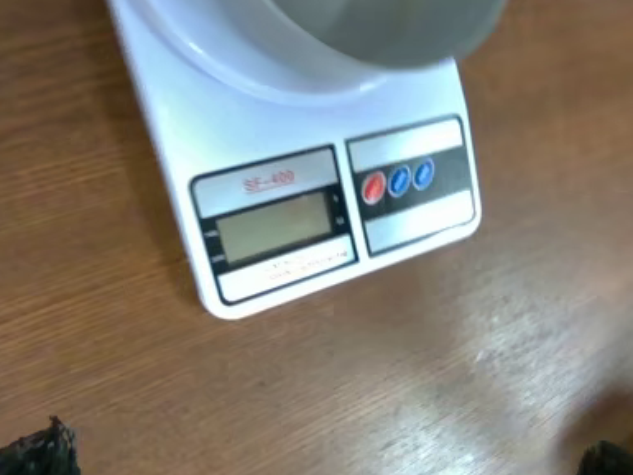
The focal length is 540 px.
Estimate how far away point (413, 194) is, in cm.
26.3
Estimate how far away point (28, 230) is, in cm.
20.9
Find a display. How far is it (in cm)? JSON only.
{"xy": [285, 224], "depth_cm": 23.5}
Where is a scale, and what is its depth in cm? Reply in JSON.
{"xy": [318, 160], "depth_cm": 23.8}
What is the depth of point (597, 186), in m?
0.345
